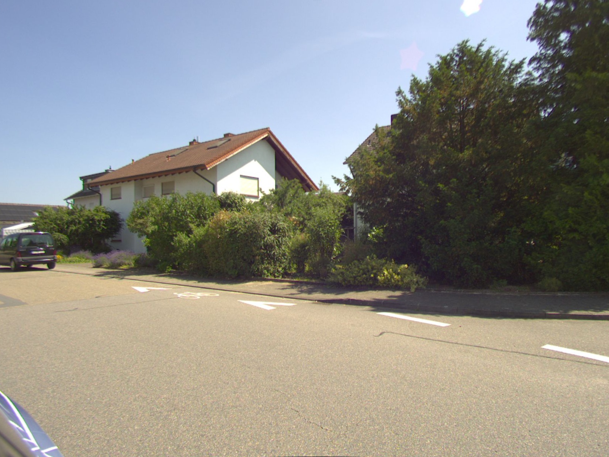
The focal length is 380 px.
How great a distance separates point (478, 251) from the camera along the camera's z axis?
9.50 meters

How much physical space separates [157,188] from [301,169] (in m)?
10.2

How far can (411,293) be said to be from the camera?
9.38 m

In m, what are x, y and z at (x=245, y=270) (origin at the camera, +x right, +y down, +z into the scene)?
(-2.01, 1.42, 13.18)

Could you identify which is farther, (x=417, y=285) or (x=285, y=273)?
(x=285, y=273)

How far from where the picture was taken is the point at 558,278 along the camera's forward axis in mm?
8904

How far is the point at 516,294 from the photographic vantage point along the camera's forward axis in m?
8.66

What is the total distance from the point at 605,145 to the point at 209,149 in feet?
71.6

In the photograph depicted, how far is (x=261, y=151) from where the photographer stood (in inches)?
1019

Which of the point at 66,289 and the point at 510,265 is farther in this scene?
the point at 66,289

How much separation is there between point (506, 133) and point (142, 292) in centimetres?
1099

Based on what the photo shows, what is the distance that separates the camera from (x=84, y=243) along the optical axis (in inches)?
1039

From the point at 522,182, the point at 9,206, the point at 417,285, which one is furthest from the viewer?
the point at 9,206

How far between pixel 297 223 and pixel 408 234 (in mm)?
10848

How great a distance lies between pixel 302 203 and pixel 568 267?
56.0ft

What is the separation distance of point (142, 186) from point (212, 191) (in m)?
7.44

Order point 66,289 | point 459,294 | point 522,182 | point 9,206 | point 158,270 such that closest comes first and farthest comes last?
point 459,294 < point 522,182 < point 66,289 < point 158,270 < point 9,206

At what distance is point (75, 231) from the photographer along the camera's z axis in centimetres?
2533

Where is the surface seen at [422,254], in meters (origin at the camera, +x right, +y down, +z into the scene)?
(3.76, 0.79, 11.91)

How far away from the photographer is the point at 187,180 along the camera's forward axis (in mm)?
24512

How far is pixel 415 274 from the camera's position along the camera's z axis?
974 cm

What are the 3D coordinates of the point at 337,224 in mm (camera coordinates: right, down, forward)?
(1263, -159, 14271)

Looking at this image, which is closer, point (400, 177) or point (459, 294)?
point (459, 294)
